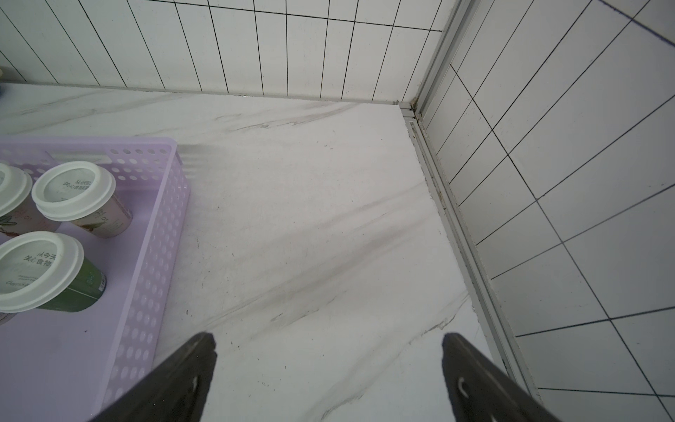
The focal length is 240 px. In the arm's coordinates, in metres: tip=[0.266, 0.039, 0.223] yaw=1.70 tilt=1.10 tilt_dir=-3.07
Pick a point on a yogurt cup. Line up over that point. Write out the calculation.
Yogurt cup: pixel (50, 277)
Where the gripper would land: (307, 377)
Error right in the image: about -0.243 m
Error up in the image: about 0.063 m
Image right, in the arm's axes = (cos(yaw), sin(yaw)) = (cos(1.70), sin(1.70)) = (-0.129, 0.992)
Image up, in the arm's axes = (-sin(yaw), cos(yaw)) = (-0.992, -0.129)
Move = error right * image right + error up * image up = -0.243 * (-0.129, 0.992) + 0.063 * (-0.992, -0.129) = (-0.031, -0.249) m
Target = tip + move = (0.266, 0.039) + (-0.031, -0.249) = (0.235, -0.210) m
Distance to move = sqrt((-0.031)^2 + (-0.249)^2) = 0.251 m
Lined up already (within 0.02 m)? 0.251 >= 0.02, so no
